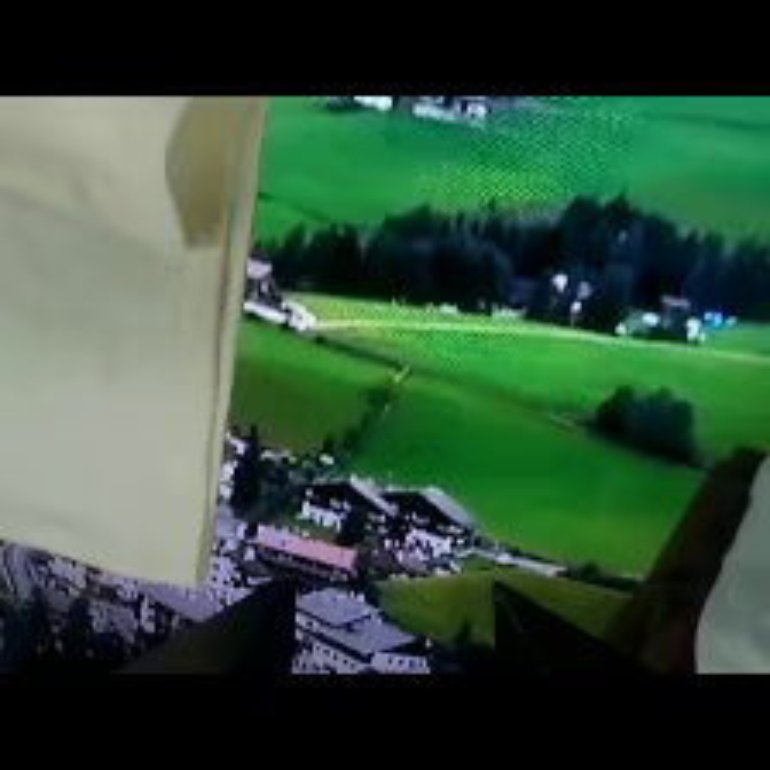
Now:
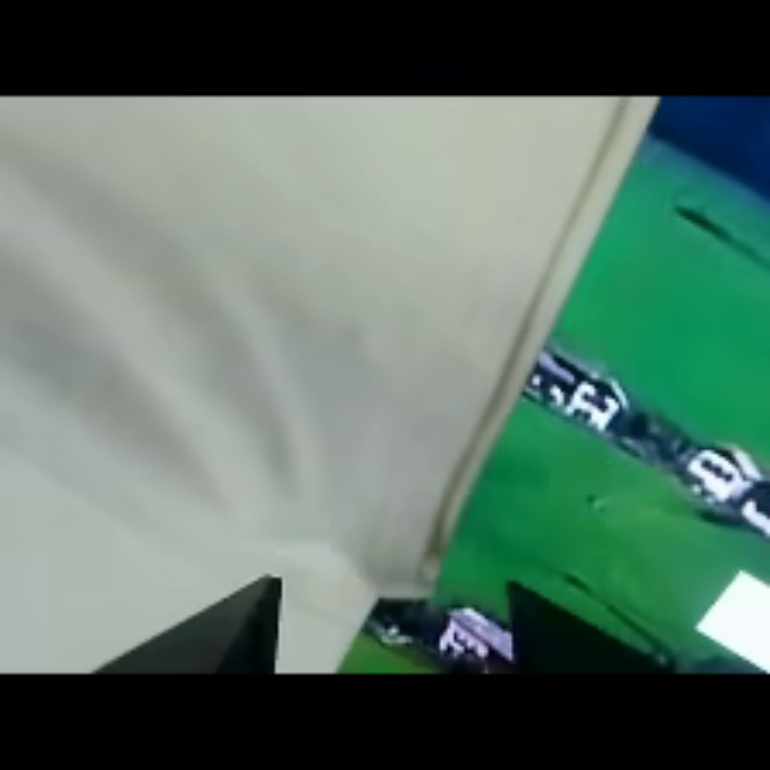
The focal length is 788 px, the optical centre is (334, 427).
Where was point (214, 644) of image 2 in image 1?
on the gripper
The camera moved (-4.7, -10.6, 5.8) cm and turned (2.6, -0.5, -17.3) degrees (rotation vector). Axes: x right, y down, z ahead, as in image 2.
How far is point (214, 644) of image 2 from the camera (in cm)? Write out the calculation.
In image 1: it moves with the camera, so can't triangulate
Depth by eye ≈ 12.5 cm
